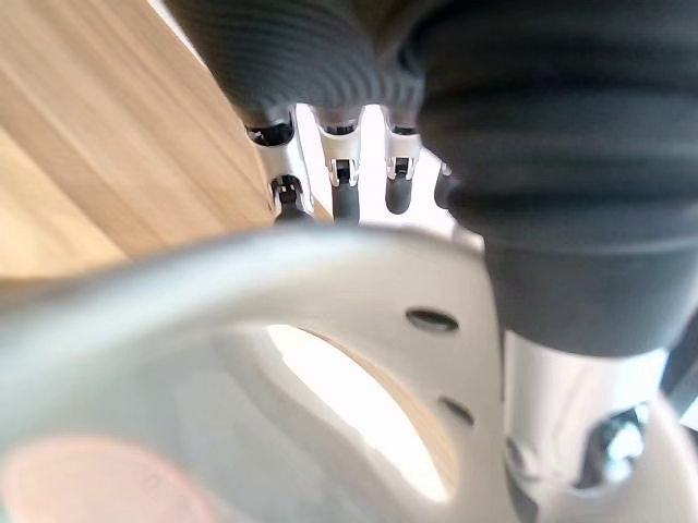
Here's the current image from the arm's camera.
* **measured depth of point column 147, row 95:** 3.9 inches
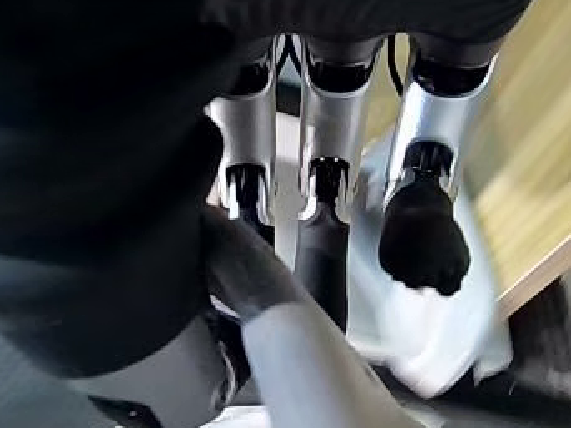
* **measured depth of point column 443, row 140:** 5.4 inches
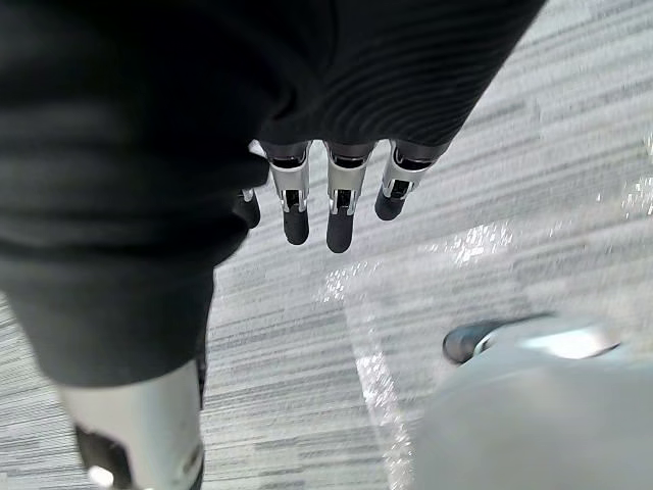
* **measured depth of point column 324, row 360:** 23.2 inches
